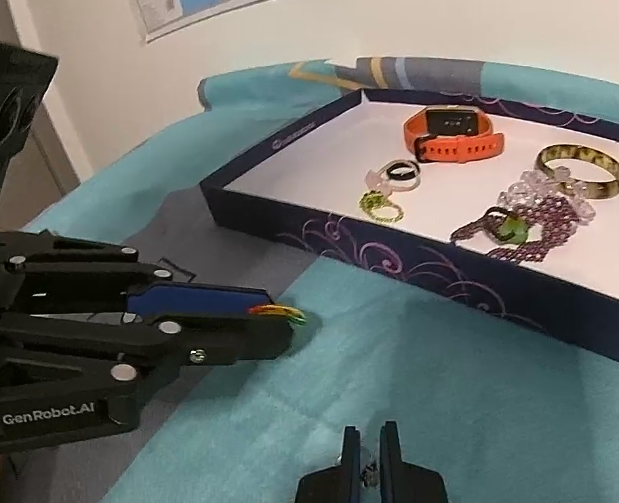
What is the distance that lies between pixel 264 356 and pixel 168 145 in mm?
403

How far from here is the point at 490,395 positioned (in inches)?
5.16

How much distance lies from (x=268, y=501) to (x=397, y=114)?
1.040ft

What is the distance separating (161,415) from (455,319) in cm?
13.4

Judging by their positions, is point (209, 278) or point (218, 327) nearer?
point (218, 327)

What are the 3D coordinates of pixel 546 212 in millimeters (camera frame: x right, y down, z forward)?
(119, -25, 187)

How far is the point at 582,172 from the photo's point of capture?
9.00 inches

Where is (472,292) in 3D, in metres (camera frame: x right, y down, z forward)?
(0.067, 0.016, 0.161)

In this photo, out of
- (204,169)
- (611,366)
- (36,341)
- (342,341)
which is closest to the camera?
(36,341)

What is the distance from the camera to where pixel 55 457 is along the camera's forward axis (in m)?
0.157

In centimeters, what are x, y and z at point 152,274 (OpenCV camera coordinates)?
(-6.4, 0.7, 16.0)

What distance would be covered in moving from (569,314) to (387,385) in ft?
0.246

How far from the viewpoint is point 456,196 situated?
0.235 m

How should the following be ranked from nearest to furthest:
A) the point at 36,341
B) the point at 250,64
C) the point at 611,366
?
the point at 36,341 < the point at 611,366 < the point at 250,64

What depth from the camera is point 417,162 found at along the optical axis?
28.1 cm

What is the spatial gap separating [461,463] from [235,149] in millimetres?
342

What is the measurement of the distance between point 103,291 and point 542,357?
6.91 inches

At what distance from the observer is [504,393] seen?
13.0 cm

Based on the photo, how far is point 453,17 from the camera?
13.32 inches

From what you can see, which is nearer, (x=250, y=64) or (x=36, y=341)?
(x=36, y=341)

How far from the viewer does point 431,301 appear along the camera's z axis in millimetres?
176

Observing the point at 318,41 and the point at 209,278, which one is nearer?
the point at 209,278

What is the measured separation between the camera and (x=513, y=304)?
14.8cm
